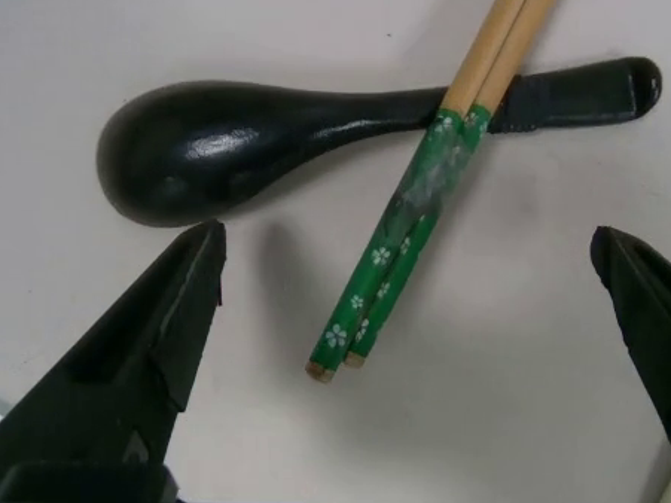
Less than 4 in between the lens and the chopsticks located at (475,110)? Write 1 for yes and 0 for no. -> 0
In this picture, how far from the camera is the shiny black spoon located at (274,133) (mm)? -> ~142 mm
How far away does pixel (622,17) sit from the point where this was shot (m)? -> ~0.154 m
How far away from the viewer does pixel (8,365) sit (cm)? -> ~17.7 cm
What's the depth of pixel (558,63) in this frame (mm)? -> ~157 mm
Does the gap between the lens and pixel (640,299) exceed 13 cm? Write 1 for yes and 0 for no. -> 0
